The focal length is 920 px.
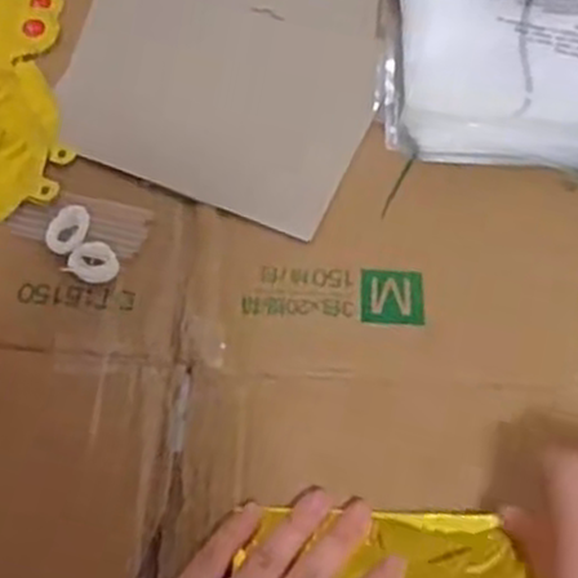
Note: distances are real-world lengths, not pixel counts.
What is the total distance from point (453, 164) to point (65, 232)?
0.228 metres

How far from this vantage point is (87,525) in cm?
44.3

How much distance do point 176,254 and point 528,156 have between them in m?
0.211

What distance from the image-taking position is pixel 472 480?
1.462ft

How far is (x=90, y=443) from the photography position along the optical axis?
46.0 centimetres

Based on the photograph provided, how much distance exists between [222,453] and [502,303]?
6.69 inches

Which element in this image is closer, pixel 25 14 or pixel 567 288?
pixel 567 288

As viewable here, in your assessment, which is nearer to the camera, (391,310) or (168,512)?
(168,512)

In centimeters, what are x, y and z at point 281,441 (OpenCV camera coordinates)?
(-0.4, 7.5, 46.2)

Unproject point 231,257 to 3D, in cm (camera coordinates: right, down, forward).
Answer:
(-3.2, -1.8, 51.4)

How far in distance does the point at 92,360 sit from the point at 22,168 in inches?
5.24

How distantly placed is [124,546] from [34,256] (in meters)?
0.168

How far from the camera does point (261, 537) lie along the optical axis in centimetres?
43.4

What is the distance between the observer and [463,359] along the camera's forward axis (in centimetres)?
48.2

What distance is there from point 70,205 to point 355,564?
24.8cm

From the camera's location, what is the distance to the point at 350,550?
43.1cm

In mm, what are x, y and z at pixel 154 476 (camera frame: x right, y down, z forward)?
(-66, 92, 455)

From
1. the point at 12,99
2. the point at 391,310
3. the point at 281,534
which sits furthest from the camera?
the point at 12,99

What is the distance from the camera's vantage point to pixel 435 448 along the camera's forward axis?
17.97 inches

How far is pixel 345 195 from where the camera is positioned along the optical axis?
53.6cm

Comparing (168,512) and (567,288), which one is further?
(567,288)

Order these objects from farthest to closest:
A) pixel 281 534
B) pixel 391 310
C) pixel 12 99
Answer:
1. pixel 12 99
2. pixel 391 310
3. pixel 281 534

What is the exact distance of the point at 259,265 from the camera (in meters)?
0.513
